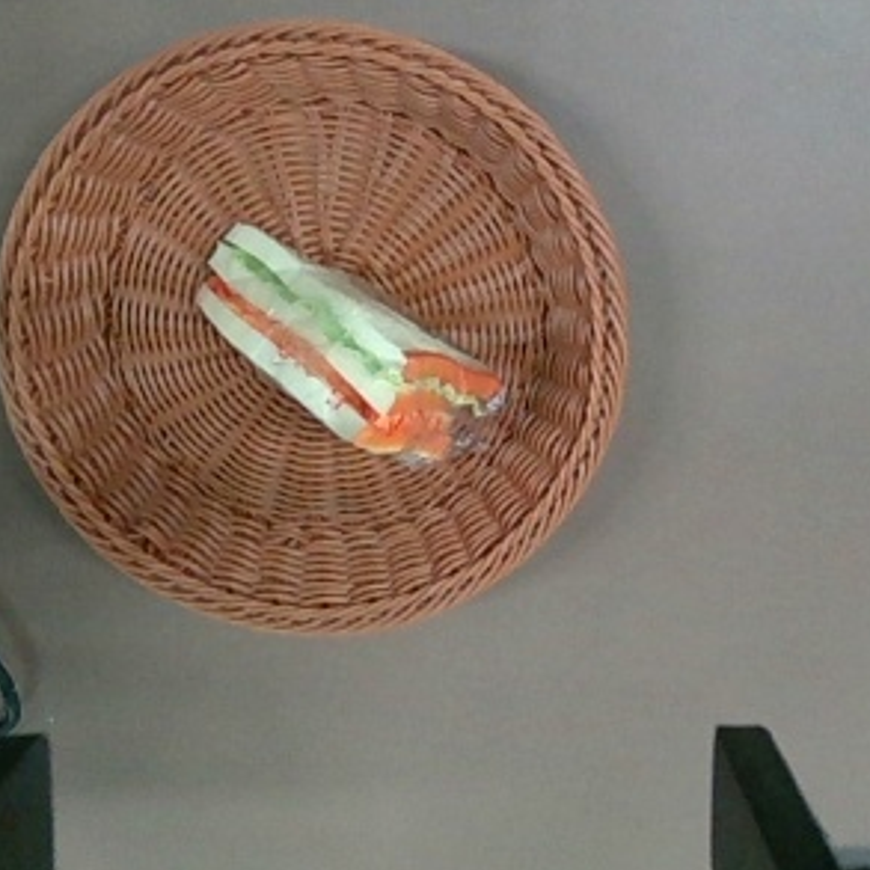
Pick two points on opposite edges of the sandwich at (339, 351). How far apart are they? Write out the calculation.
Actual span ≈ 5.3 cm
Edges: (303, 408), (373, 301)
Span in pixels = sqrt((373 - 303)^2 + (408 - 301)^2) = 128 px
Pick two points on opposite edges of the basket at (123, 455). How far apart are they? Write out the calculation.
Actual span ≈ 28.7 cm
Edges: (310, 25), (310, 630)
Span in pixels = 630 - 25 = 605 px
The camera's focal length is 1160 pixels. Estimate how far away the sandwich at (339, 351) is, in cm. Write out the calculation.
Depth = focal length * actual span / span in pixels = 1160 * 5.3 / 128 = 48.0 cm
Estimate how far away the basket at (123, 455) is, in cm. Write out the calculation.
Depth = focal length * actual span / span in pixels = 1160 * 28.7 / 605 = 55.0 cm
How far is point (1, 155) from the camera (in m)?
0.567
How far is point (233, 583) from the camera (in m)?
0.561
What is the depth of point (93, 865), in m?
0.638
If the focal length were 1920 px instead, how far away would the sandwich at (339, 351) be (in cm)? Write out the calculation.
Depth = focal length * actual span / span in pixels = 1920 * 5.3 / 128 = 79.5 cm
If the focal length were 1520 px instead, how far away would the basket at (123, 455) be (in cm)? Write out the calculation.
Depth = focal length * actual span / span in pixels = 1520 * 28.7 / 605 = 72.1 cm
